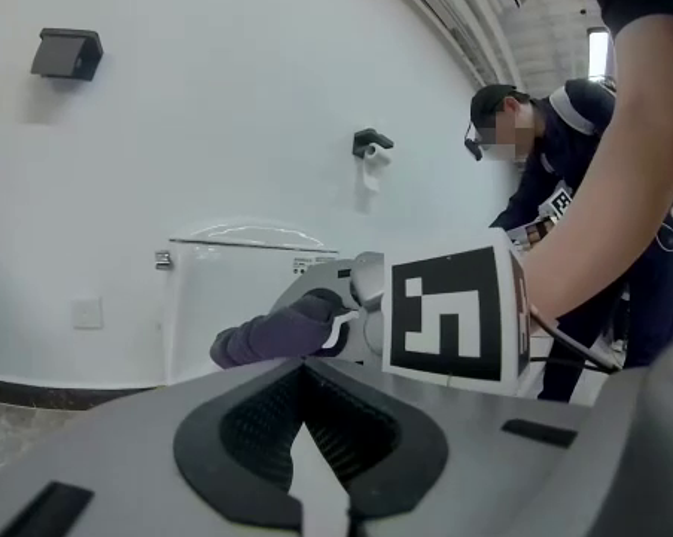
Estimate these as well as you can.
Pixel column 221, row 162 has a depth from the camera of 0.576 metres.
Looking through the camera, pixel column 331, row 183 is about 0.843 metres away.
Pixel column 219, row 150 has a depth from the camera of 0.565 metres.
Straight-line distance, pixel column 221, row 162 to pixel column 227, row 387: 0.690 metres.
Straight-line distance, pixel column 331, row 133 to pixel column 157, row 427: 0.956 metres.
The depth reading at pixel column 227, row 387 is 0.075 metres.
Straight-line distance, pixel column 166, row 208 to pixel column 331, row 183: 0.592 metres.
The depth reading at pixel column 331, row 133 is 0.802 metres.
